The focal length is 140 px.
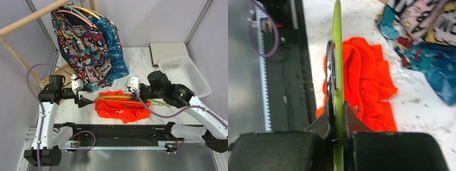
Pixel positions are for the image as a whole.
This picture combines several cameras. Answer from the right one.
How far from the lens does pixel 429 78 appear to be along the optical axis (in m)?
0.44

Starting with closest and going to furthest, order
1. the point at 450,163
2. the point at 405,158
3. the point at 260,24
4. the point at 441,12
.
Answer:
the point at 405,158 → the point at 441,12 → the point at 450,163 → the point at 260,24

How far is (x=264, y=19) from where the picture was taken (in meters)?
0.47

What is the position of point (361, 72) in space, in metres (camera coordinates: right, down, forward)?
(0.060, -0.038, 0.409)

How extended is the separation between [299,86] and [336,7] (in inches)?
11.09

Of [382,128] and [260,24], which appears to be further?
[260,24]

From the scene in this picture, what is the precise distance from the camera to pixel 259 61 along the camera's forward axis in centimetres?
43.9

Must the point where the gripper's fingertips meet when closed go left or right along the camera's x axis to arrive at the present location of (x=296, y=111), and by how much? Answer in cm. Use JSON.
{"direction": "left", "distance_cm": 13.3}

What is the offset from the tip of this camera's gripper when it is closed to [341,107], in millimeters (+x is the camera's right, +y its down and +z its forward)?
(2, -2, -23)

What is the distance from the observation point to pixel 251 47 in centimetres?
44.7

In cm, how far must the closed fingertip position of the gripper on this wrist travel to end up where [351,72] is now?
24.4

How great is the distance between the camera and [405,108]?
16.83 inches

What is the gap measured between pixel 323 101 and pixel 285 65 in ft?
0.55

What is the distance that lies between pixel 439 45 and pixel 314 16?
386 millimetres

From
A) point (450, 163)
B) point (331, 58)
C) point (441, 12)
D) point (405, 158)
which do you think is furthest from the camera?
point (450, 163)

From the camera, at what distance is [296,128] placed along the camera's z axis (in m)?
0.41

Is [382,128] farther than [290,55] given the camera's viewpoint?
No

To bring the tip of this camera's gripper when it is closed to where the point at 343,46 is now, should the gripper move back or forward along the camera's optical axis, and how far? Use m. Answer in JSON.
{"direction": "forward", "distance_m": 0.238}

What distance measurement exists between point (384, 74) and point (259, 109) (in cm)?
39.3

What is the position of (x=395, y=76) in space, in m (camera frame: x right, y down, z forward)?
(0.174, -0.029, 0.443)

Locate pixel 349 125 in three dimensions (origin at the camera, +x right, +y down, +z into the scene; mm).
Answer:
(5, 24, 85)

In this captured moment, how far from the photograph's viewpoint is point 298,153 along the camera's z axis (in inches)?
1.24

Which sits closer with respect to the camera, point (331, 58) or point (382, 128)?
point (331, 58)

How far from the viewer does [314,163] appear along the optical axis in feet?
0.13

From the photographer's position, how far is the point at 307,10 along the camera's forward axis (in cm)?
47.6

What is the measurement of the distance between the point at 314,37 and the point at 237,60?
25.6 centimetres

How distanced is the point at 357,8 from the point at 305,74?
0.943ft
